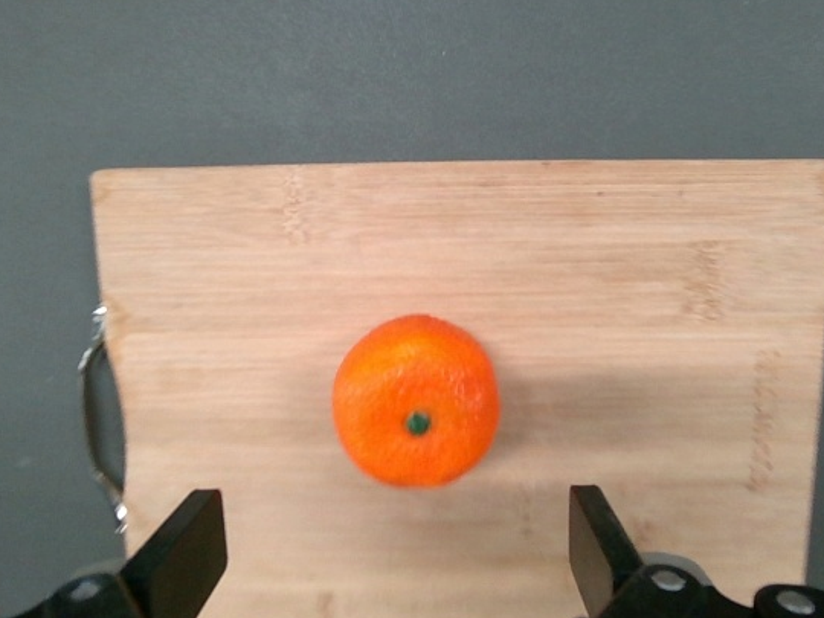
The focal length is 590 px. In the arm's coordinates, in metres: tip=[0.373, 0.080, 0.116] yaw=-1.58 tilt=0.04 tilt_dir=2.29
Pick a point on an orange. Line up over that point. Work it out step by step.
Orange: at (418, 399)
Going straight down, the gripper lands at: (413, 451)
Offset right in the image ≈ 0.003 m
Offset up in the image ≈ 0.020 m
Image right, in the arm's axes = (cos(yaw), sin(yaw)) = (cos(-1.58), sin(-1.58)) = (-0.009, -1.000)
Image up, in the arm's axes = (-sin(yaw), cos(yaw)) = (1.000, -0.009)
Move = offset right * image right + offset up * image up = 0.003 * (-0.009, -1.000) + 0.020 * (1.000, -0.009) = (0.020, -0.003) m
Goal = tip + move = (0.373, 0.080) + (0.020, -0.003) = (0.393, 0.077) m
Length of the move = sqrt(0.020^2 + (-0.003)^2) = 0.02022 m
Lined up before moving (within 0.02 m)? 0.02022 >= 0.02, so no
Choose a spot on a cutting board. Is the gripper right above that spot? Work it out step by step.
Cutting board: at (676, 327)
Going straight down, the gripper lands at: (413, 451)
Offset right in the image ≈ 0.117 m
Offset up in the image ≈ 0.038 m
Image right, in the arm's axes = (cos(yaw), sin(yaw)) = (cos(-1.58), sin(-1.58)) = (-0.009, -1.000)
Image up, in the arm's axes = (-sin(yaw), cos(yaw)) = (1.000, -0.009)
Move = offset right * image right + offset up * image up = 0.117 * (-0.009, -1.000) + 0.038 * (1.000, -0.009) = (0.037, -0.117) m
Goal = tip + move = (0.373, 0.080) + (0.037, -0.117) = (0.410, -0.037) m
Length of the move = sqrt(0.037^2 + (-0.117)^2) = 0.123 m
Lined up (within 0.02 m)? 0.123 >= 0.02, so no
